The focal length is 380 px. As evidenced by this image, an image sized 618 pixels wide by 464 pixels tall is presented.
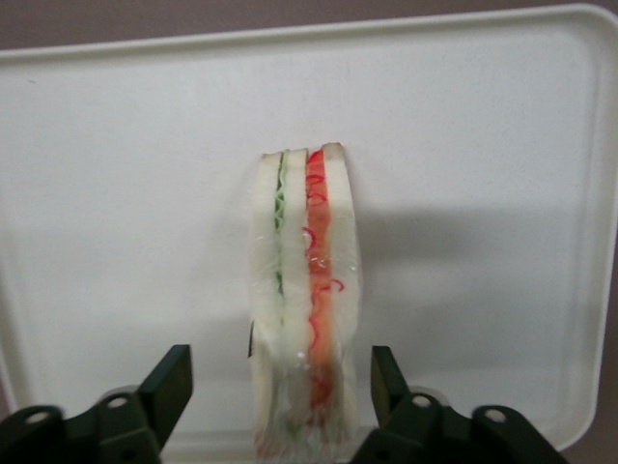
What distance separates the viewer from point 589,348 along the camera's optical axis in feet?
0.77

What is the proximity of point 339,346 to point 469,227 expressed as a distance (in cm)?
12.3

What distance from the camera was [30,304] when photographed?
241 millimetres

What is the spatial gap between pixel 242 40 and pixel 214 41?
0.050 feet

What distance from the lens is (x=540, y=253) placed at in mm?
224

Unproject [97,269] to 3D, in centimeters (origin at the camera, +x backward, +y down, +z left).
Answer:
(-23.4, 2.0, 13.5)

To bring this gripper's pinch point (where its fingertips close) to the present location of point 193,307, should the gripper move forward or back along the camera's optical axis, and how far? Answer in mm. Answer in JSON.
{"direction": "forward", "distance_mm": 74}

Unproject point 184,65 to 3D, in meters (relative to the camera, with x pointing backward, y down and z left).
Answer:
(-0.206, -0.095, 0.070)

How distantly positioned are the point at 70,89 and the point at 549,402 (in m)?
0.35

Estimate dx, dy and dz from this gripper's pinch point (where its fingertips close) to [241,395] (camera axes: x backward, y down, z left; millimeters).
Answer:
(-87, 54, 35)

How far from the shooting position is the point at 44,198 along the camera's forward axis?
0.23m

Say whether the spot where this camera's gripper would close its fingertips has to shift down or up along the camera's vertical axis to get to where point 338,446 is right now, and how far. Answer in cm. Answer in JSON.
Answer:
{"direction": "down", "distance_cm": 2.6}

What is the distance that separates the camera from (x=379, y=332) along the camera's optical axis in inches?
9.36

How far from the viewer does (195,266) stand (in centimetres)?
23.2

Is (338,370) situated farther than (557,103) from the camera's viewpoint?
No

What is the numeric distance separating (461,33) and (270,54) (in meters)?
0.10

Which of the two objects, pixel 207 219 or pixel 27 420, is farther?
pixel 207 219

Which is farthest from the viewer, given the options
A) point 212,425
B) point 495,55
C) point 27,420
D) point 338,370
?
point 212,425

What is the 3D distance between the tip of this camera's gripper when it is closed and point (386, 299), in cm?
9.2

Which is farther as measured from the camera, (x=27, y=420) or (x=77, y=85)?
(x=77, y=85)

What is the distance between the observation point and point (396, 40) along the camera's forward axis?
0.658ft

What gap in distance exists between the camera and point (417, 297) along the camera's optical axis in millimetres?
232

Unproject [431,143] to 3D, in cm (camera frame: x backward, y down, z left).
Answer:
(-21.2, -5.3, -6.8)

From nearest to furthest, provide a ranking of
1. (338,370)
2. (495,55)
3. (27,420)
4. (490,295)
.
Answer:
(27,420), (338,370), (495,55), (490,295)

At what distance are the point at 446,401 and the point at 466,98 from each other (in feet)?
0.62

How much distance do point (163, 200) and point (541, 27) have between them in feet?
0.75

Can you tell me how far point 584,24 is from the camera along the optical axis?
195mm
